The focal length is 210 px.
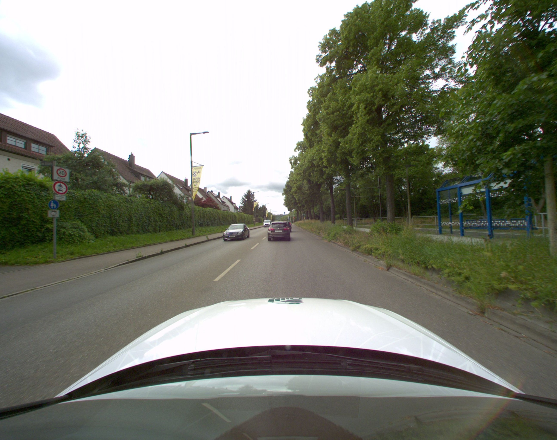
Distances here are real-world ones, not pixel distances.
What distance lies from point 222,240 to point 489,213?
17.9 metres

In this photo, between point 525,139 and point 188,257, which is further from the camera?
point 188,257

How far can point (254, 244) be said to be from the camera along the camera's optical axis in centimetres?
1385

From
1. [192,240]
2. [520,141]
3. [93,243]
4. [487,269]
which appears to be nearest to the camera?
[487,269]

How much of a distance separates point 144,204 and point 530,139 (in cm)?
2102

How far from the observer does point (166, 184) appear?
21039 millimetres

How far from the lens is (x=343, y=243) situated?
11.6 meters

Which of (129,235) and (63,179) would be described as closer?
(63,179)

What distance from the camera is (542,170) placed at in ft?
13.6

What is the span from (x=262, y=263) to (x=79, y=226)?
36.4 ft

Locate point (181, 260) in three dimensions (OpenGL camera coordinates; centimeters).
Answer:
(-436, -180, -901)

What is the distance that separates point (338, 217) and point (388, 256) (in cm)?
7295

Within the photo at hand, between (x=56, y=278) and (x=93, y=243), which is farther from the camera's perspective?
(x=93, y=243)

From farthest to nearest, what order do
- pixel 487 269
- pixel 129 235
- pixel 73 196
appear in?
pixel 129 235, pixel 73 196, pixel 487 269

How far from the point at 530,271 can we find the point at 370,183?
42.7 m

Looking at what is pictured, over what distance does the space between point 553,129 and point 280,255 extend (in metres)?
7.91

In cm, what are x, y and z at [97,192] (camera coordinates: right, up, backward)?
(-1164, 161, -1310)

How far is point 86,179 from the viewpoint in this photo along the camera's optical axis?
13606 millimetres

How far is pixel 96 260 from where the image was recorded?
9224 mm

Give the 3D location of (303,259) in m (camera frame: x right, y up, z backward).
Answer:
(0.82, -1.59, -8.23)

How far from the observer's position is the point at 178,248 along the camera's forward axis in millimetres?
13405

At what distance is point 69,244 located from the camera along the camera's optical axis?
35.0 ft

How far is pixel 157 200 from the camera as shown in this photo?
20.0 meters
